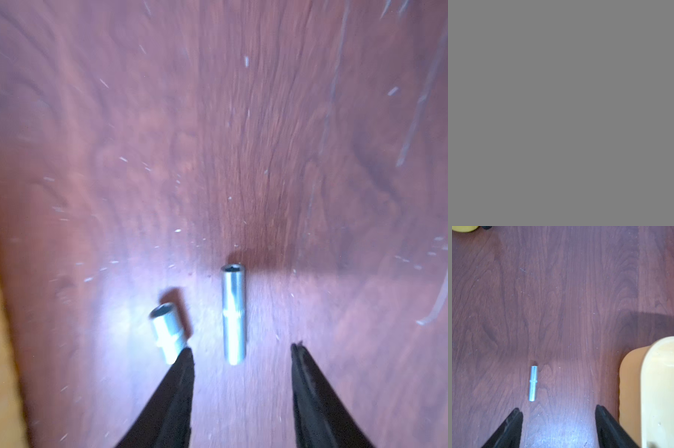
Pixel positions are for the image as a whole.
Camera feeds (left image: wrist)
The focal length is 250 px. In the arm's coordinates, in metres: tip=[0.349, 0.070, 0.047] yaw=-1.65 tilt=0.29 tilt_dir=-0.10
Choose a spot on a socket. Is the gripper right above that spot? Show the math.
Socket: at (233, 314)
Going straight down, the gripper lands at: (248, 314)
Gap right in the picture ≈ -0.007 m
Gap up in the picture ≈ 0.001 m
Picture right, in the arm's axes = (cos(yaw), sin(yaw)) = (cos(-1.65), sin(-1.65)) = (-0.079, -0.997)
Picture up, in the arm's axes = (-sin(yaw), cos(yaw)) = (0.997, -0.079)
Move = gap right × picture right + gap up × picture up = -0.007 × (-0.079, -0.997) + 0.001 × (0.997, -0.079) = (0.002, 0.007) m
New position = tip + move = (0.349, 0.070) + (0.002, 0.007) = (0.351, 0.077) m
Distance to move = √(0.002² + 0.007²) = 0.007 m
Lined up (within 0.02 m)? 0.007 < 0.02, so yes
